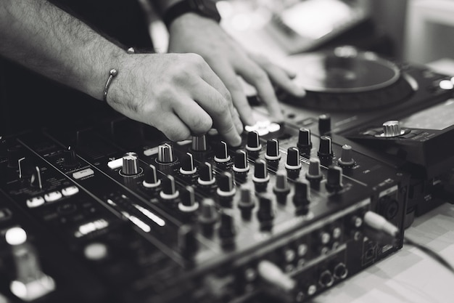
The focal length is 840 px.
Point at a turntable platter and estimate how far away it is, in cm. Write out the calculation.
Pixel: (347, 80)
Edge pixels: (285, 64), (413, 87)
Size in pixels = √((413 - 285)² + (87 - 64)²) = 130 px
True size ≈ 19.5 cm
Depth = focal length × true size / size in pixels = 840 × 19.5 / 130 = 126.0 cm
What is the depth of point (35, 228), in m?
0.89
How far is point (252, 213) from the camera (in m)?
0.91
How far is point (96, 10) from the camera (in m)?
1.26
